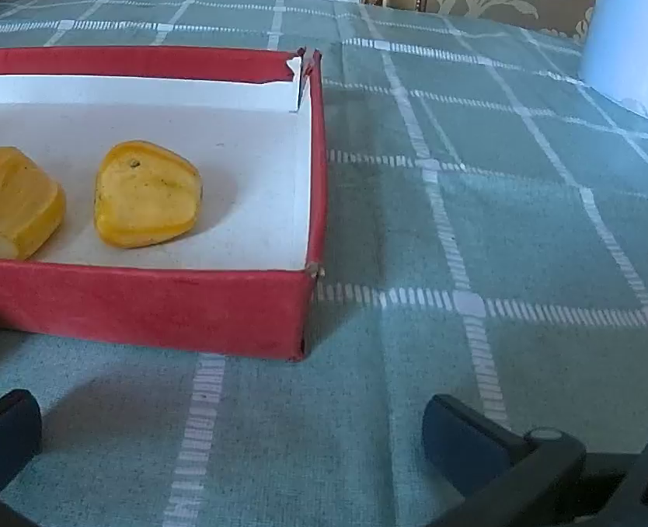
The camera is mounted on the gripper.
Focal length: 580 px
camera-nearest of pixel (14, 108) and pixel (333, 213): pixel (333, 213)
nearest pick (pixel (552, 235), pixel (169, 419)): pixel (169, 419)
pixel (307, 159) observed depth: 26 cm
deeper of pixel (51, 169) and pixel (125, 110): pixel (125, 110)
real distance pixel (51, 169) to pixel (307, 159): 12 cm
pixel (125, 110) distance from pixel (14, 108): 7 cm
